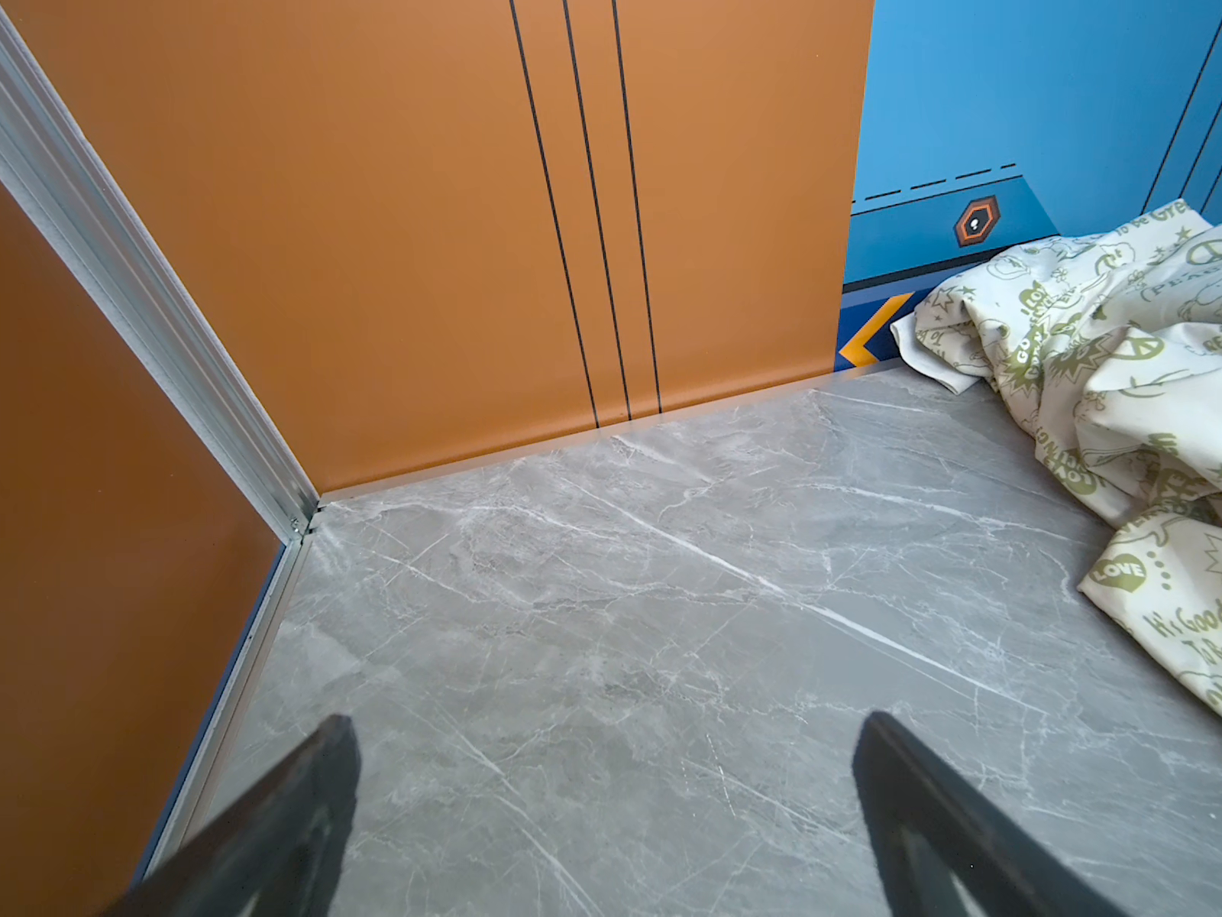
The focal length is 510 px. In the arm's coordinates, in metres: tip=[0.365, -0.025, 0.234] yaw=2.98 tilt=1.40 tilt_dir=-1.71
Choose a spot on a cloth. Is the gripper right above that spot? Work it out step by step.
Cloth: pixel (1181, 453)
Spot straight below the gripper: below the image
Gap right in the image ≈ 0.300 m
Gap up in the image ≈ 0.175 m
Image right, in the arm's axes = (cos(yaw), sin(yaw)) = (cos(2.98), sin(2.98)) = (-0.987, 0.161)
Image up, in the arm's axes = (-sin(yaw), cos(yaw)) = (-0.161, -0.987)
Move = gap right · image right + gap up · image up = 0.300 · (-0.987, 0.161) + 0.175 · (-0.161, -0.987) = (-0.324, -0.124) m
Target = tip + move = (0.365, -0.025) + (-0.324, -0.124) = (0.041, -0.149) m
Distance to move = √((-0.324)² + (-0.124)²) = 0.347 m
Lined up (within 0.02 m)? 0.347 ≥ 0.02, so no
